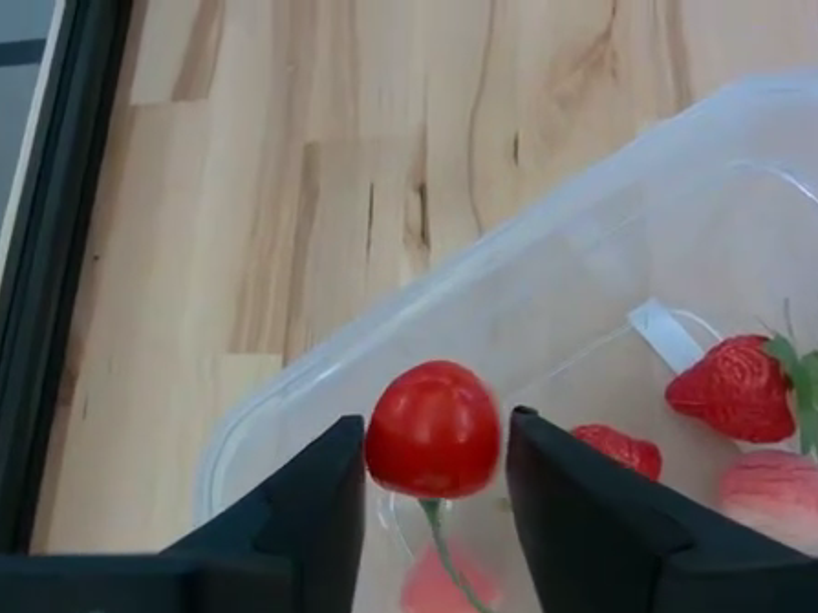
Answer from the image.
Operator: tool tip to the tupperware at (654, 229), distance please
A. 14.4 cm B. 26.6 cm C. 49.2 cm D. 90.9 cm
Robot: A
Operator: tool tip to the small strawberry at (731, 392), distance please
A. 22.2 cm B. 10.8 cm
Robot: B
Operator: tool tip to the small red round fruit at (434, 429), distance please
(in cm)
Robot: 0.9 cm.
